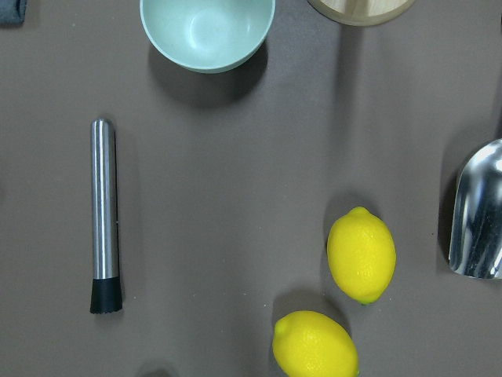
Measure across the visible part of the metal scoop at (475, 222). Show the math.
Real size: about 13.0 cm
Edge pixels: (475, 152), (475, 277)
Size in the image = 277 - 152 = 125 px
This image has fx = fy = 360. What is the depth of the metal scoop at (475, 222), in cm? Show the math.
Depth = focal length * real size / size in the image = 360 * 13.0 / 125 = 37.4 cm
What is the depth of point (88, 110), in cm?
41.4
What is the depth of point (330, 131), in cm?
40.1
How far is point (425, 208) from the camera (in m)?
0.39
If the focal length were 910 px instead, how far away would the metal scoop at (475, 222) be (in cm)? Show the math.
Depth = focal length * real size / size in the image = 910 * 13.0 / 125 = 94.6 cm
